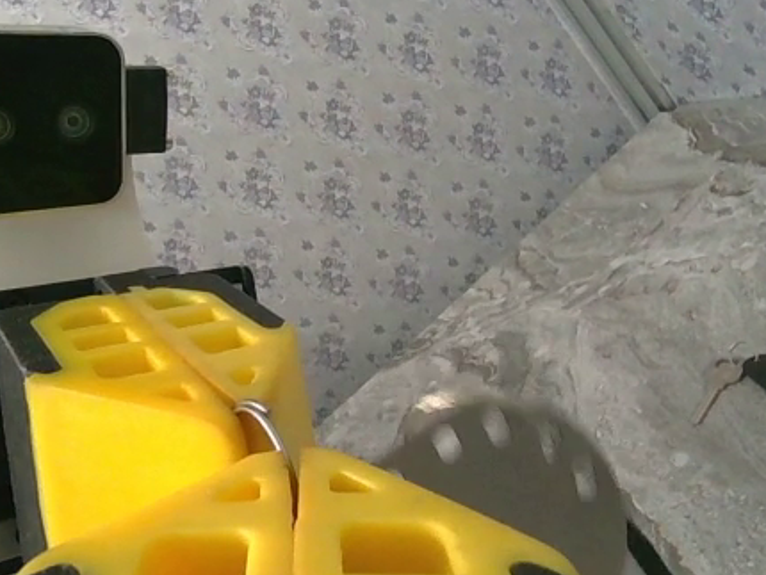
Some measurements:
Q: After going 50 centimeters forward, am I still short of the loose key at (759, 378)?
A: No
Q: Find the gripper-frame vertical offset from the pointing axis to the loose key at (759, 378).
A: Down: 17.9 centimeters
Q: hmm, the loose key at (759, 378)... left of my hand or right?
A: Right
